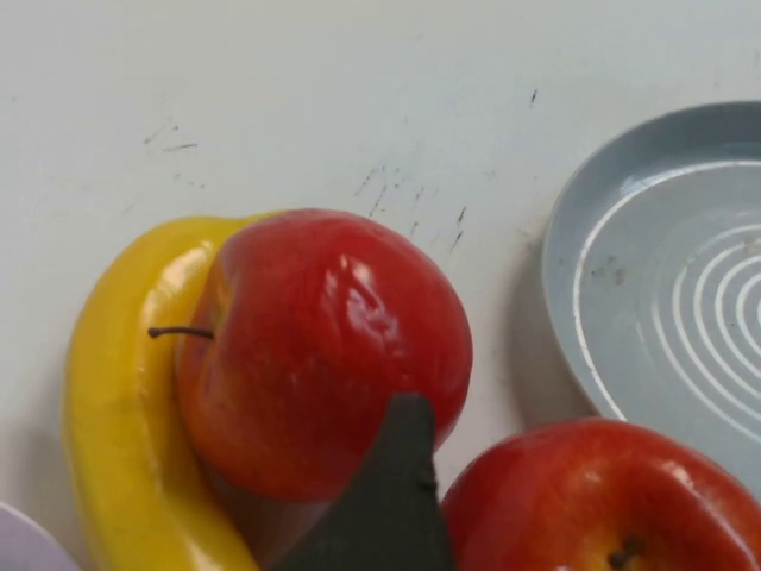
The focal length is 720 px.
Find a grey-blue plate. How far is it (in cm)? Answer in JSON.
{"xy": [651, 256], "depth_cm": 25.2}
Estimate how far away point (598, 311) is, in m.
0.240
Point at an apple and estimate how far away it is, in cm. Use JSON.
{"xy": [326, 315], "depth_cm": 16.2}
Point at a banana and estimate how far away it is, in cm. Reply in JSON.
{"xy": [151, 514], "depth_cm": 18.1}
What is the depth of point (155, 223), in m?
0.280
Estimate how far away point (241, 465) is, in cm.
17.6
